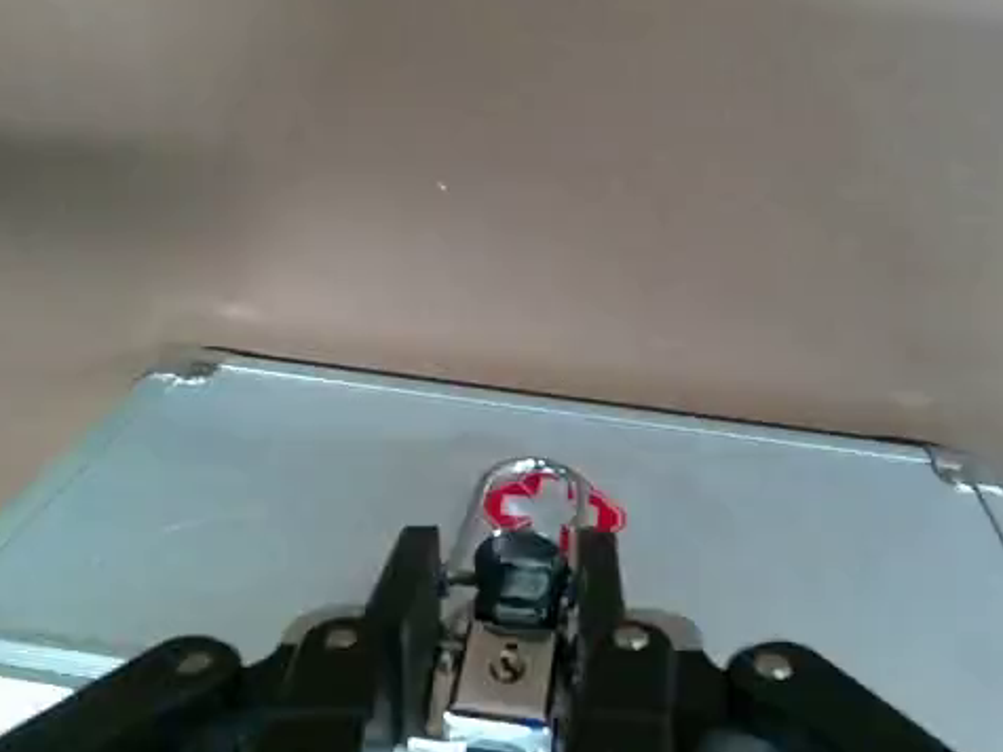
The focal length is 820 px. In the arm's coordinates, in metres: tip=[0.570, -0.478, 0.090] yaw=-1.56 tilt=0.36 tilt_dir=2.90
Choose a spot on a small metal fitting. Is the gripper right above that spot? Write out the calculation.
Small metal fitting: pixel (509, 674)
Where the gripper would land: (511, 573)
Error right in the image ≈ 0.004 m
Error up in the image ≈ 0.000 m
Image right, in the arm's axes = (cos(yaw), sin(yaw)) = (cos(-1.56), sin(-1.56)) = (0.011, -1.000)
Image up, in the arm's axes = (-sin(yaw), cos(yaw)) = (1.000, 0.011)
Move = error right · image right + error up · image up = 0.004 · (0.011, -1.000) + 0.000 · (1.000, 0.011) = (0.000, -0.004) m
Target = tip + move = (0.570, -0.478) + (0.000, -0.004) = (0.570, -0.482) m
Length of the move = √(0.000² + (-0.004)²) = 0.004 m
Lined up (within 0.02 m)? 0.004 < 0.02, so yes
